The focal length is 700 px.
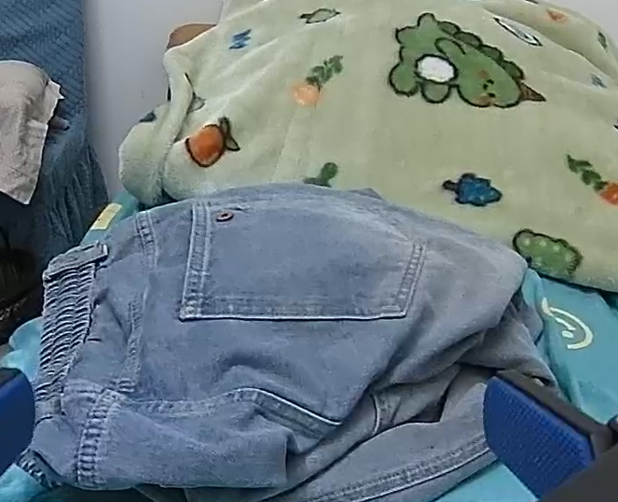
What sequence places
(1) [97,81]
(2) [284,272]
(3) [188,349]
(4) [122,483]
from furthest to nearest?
(1) [97,81]
(2) [284,272]
(3) [188,349]
(4) [122,483]

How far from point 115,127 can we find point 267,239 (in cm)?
100.1

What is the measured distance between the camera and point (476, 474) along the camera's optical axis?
1.338ft

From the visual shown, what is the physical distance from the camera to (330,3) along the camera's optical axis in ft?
3.08

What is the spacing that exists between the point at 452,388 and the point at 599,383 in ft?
0.50

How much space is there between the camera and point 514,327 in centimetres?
49.4

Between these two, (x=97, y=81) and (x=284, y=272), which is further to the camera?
(x=97, y=81)

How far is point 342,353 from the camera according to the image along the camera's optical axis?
40.6cm

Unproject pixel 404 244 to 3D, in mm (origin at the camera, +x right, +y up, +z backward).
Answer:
(66, 5, -478)

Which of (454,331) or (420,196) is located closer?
(454,331)

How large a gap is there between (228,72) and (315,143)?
0.19 m

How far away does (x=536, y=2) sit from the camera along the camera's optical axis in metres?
1.18

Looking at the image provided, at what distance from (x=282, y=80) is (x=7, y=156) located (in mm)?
393

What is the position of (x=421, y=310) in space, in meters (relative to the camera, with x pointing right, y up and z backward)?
(0.072, -0.038, -0.442)

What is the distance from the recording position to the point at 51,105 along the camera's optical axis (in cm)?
106.1

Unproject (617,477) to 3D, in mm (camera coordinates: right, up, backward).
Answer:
(41, -30, -82)

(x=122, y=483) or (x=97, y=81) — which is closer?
(x=122, y=483)

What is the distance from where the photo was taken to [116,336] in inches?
16.48

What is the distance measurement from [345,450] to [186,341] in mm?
110

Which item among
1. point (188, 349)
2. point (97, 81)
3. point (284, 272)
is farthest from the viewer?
point (97, 81)

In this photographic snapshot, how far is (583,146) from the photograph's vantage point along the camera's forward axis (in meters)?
0.76

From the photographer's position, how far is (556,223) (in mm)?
687

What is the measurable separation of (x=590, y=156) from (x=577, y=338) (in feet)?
0.89
